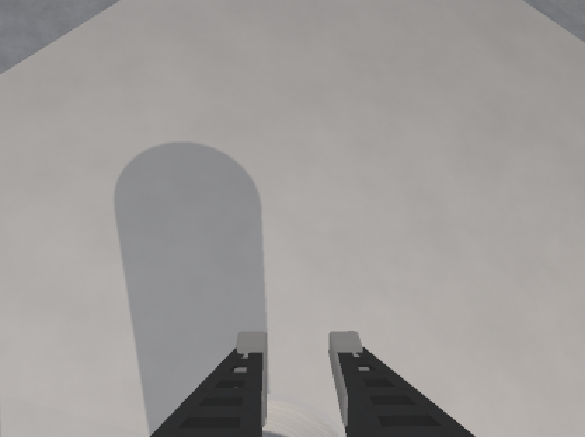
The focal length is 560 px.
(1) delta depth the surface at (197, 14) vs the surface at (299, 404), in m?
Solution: 0.253 m
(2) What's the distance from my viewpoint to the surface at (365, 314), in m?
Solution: 0.404 m
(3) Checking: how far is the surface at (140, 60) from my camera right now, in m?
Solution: 0.457 m
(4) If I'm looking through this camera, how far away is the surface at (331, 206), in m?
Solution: 0.442 m
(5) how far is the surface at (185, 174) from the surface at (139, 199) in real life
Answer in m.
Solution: 0.041 m
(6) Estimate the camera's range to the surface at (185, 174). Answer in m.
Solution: 0.417 m
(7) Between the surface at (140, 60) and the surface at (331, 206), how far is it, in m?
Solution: 0.195 m
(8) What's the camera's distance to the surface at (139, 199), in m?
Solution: 0.395 m
